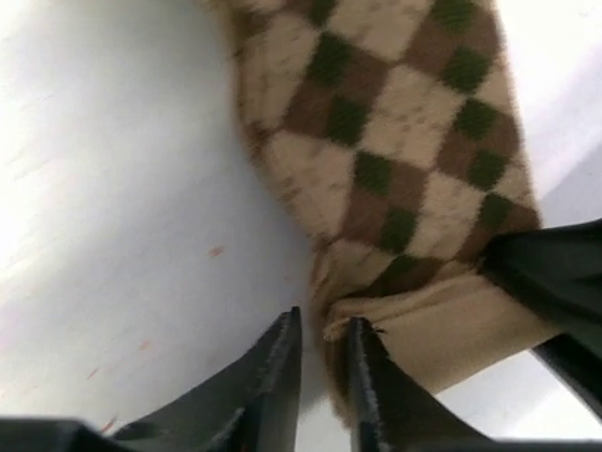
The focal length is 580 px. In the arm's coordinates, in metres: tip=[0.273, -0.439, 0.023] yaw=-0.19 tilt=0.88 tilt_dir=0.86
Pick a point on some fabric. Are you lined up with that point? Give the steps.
Fabric: at (353, 6)
Spot straight below the gripper: (323, 328)
Offset right in the image ≈ 0.004 m
Offset up in the image ≈ 0.078 m
Image right, in the arm's axes = (cos(yaw), sin(yaw)) = (cos(-0.19), sin(-0.19)) = (0.982, -0.189)
Image up, in the arm's axes = (-sin(yaw), cos(yaw)) = (0.189, 0.982)
Move = offset right × image right + offset up × image up = 0.004 × (0.982, -0.189) + 0.078 × (0.189, 0.982) = (0.019, 0.076) m
Goal = tip + move = (0.273, -0.439) + (0.019, 0.076) = (0.292, -0.363) m
Distance to move = √(0.019² + 0.076²) = 0.078 m
Lined up (within 0.02 m)? 0.078 ≥ 0.02, so no
